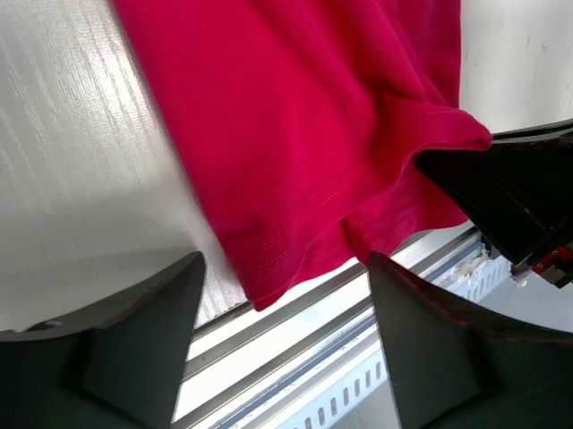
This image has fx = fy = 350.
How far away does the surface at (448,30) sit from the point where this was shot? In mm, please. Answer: Roughly 195mm
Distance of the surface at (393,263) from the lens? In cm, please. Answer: Roughly 12.6cm
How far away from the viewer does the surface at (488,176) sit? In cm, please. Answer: Roughly 18.6cm
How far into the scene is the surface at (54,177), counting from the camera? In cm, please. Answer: Roughly 11.3cm
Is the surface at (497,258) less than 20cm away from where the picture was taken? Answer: No
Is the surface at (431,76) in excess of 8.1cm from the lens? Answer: Yes
